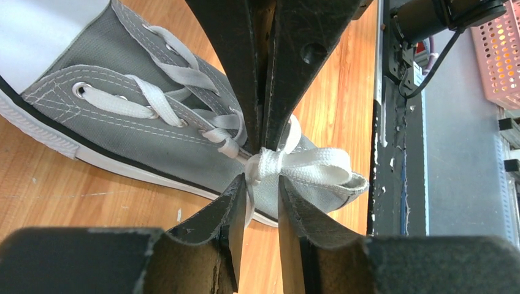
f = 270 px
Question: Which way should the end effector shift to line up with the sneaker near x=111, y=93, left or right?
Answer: left

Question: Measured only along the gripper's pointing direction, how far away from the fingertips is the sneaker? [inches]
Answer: ~1.0 inches

